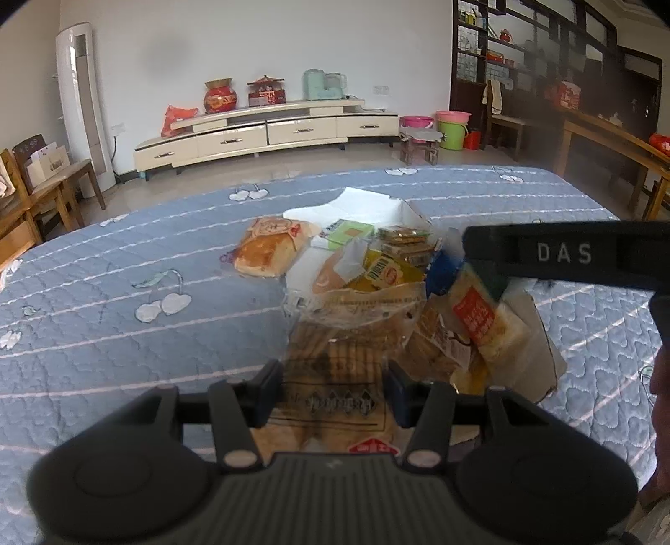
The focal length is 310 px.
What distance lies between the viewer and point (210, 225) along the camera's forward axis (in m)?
0.411

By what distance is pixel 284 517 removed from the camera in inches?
1.83

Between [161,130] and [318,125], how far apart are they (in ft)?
4.270

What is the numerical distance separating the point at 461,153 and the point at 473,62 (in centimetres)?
105.6

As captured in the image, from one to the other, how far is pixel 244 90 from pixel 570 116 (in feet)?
8.039

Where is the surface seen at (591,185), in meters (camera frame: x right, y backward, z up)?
(2.420, -2.041, 1.017)

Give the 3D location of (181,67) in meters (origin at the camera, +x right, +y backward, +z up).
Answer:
(-1.175, -1.735, 1.757)

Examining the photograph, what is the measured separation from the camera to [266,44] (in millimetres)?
1797

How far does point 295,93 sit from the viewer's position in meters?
2.118

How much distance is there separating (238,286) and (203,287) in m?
0.040

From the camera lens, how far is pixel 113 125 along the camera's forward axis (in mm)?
1835

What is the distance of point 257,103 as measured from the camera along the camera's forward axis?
6.554 ft

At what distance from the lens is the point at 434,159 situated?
195.9 centimetres

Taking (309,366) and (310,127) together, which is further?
(310,127)

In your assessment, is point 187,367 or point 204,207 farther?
point 204,207

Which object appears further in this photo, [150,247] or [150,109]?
[150,109]

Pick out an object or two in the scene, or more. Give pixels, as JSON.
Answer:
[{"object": "clear biscuit packet", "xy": [335, 372]}]

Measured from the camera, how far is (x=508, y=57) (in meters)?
2.160
